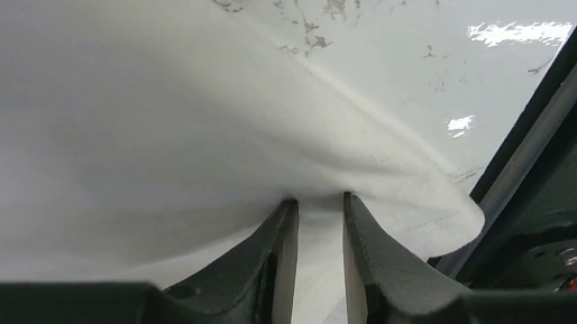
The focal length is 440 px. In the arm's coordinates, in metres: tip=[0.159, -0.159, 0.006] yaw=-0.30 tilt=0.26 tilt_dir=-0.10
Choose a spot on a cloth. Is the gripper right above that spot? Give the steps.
Cloth: pixel (137, 126)
Where the gripper would land: (316, 201)
Offset right in the picture ~ -0.045 m
Offset up in the picture ~ 0.047 m
Picture right, in the arm's axes = (cos(yaw), sin(yaw)) = (cos(-0.30), sin(-0.30)) = (0.955, -0.296)
Picture up, in the arm's axes = (-sin(yaw), cos(yaw)) = (0.296, 0.955)
Move = offset right * picture right + offset up * picture up = -0.045 * (0.955, -0.296) + 0.047 * (0.296, 0.955) = (-0.029, 0.058) m
Target = tip + move = (0.159, -0.159) + (-0.029, 0.058) = (0.130, -0.101) m
Length of the move = sqrt((-0.029)**2 + 0.058**2) = 0.065 m
Lined up (within 0.02 m)? 0.065 >= 0.02, so no
